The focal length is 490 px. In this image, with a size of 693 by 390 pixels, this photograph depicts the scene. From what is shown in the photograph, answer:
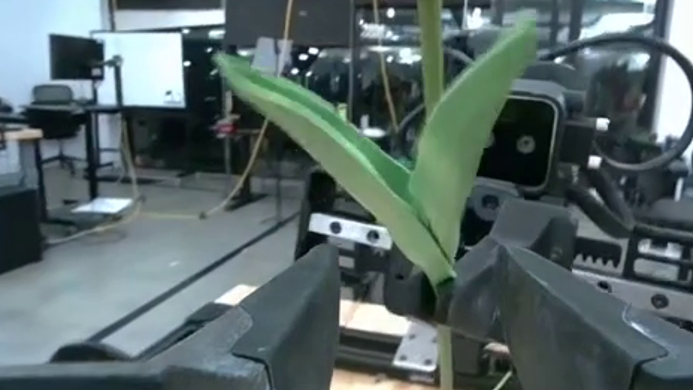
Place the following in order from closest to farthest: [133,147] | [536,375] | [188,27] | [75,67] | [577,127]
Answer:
[536,375] → [577,127] → [75,67] → [188,27] → [133,147]

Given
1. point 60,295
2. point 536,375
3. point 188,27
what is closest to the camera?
point 536,375

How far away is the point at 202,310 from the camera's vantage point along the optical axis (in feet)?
2.363

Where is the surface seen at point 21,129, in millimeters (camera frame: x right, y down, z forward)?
(-2161, -440, 3315)

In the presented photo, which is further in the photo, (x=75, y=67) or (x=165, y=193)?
(x=165, y=193)

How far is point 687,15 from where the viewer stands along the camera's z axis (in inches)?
149.79

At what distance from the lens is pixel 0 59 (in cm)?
439.9

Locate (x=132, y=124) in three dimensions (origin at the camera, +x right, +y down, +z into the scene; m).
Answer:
(-2.357, -0.777, 5.440)

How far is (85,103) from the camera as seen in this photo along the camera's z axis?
4132 millimetres

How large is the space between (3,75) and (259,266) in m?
3.113

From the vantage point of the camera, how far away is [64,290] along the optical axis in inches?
115.24

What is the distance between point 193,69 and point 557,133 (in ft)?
17.769

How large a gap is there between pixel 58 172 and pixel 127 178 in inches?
24.86

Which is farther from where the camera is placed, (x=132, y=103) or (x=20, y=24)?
(x=132, y=103)

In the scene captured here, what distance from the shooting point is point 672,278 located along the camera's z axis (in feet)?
0.619

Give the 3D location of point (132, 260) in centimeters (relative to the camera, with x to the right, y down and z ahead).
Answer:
(-146.1, 44.8, 339.5)

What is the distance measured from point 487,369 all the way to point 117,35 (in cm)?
568.1

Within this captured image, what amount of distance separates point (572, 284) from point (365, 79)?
487.5 cm

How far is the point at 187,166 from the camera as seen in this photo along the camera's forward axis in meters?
5.466

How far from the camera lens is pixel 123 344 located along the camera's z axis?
2.332 meters

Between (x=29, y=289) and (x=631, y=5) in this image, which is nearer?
(x=29, y=289)

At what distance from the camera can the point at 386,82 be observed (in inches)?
187.80

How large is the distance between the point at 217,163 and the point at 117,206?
1.362m
